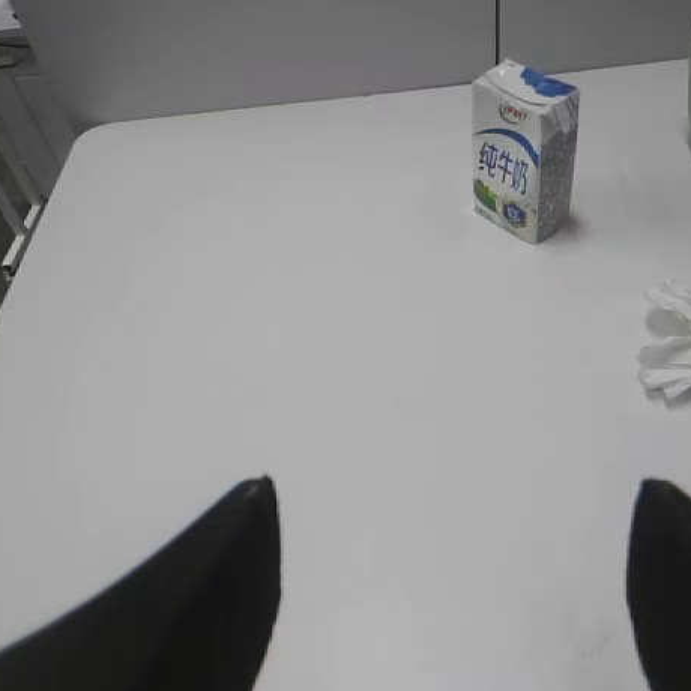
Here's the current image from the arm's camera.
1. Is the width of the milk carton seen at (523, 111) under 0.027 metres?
no
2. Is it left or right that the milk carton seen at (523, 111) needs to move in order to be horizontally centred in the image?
left
